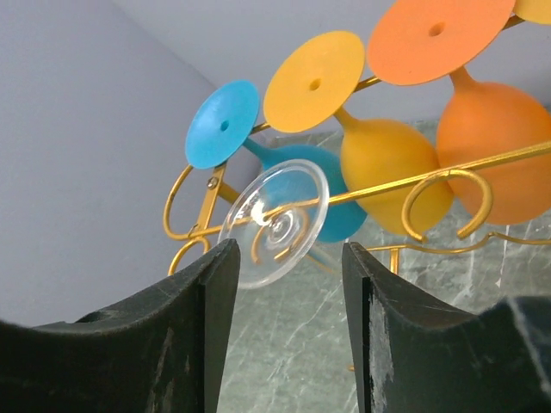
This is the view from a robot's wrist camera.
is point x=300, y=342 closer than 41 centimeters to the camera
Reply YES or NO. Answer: NO
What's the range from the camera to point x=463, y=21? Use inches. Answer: 6.7 inches
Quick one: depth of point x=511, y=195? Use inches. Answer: 9.5 inches
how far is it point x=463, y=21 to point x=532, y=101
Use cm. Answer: 9.4 centimeters
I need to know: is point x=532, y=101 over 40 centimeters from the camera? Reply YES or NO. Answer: NO
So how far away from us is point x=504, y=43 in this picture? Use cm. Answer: 41.5 centimeters
